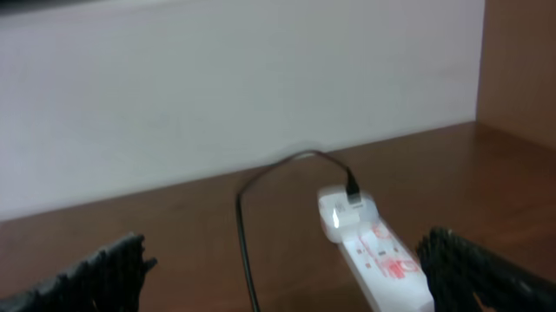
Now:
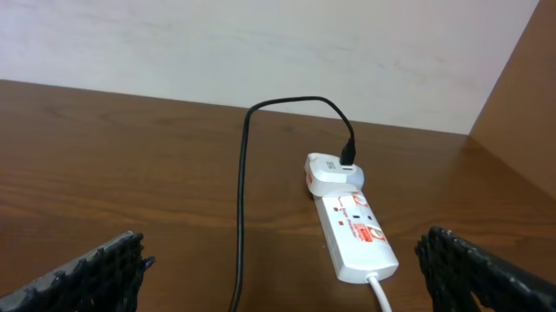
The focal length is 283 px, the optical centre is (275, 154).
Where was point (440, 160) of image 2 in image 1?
[455, 158]
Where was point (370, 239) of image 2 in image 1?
[402, 275]
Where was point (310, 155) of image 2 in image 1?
[320, 200]
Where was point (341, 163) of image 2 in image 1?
[350, 199]
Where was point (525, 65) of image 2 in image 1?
[501, 39]
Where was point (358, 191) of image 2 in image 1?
[377, 224]
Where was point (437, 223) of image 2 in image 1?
[471, 229]
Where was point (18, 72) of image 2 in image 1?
[44, 202]
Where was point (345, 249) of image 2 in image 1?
[379, 294]
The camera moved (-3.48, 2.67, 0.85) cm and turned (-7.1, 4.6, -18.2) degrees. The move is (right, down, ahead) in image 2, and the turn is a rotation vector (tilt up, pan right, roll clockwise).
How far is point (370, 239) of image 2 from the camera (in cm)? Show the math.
Match in image 1: (402, 275)
Lens distortion: small
Corrected for the turn = (402, 275) rotated by (7.1, -4.6, 18.2) degrees = (335, 261)
Shift in x = 335 - 370 = -35 px
Pixels from centre = 335 - 275 = 60 px
Depth = (focal length * move right - pixels from centre * move ahead) / shift = (283 * (-3.48) - 60 * 0.85) / (-35) = (-984.84 - 51) / (-35) = -1035.84 / (-35) = 29.6 cm
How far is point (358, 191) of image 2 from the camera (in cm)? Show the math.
Match in image 1: (377, 224)
Lens distortion: small
Corrected for the turn = (377, 224) rotated by (7.1, -4.6, 18.2) degrees = (330, 210)
Shift in x = 330 - 358 = -28 px
Pixels from centre = 330 - 275 = 55 px
Depth = (focal length * move right - pixels from centre * move ahead) / shift = (283 * (-3.48) - 55 * 0.85) / (-28) = (-984.84 - 46.75) / (-28) = -1031.59 / (-28) = 36.8 cm
